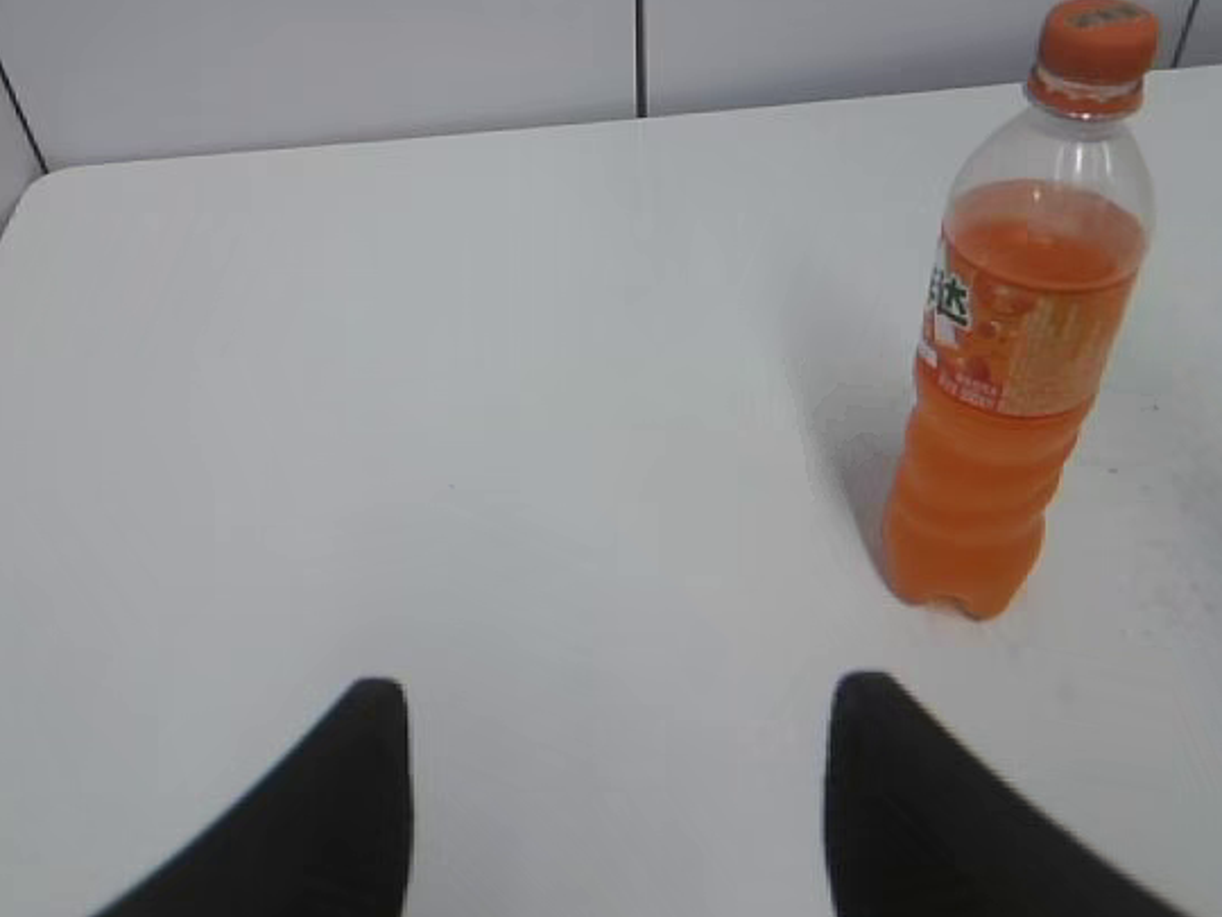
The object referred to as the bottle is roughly 8.8 inches long.
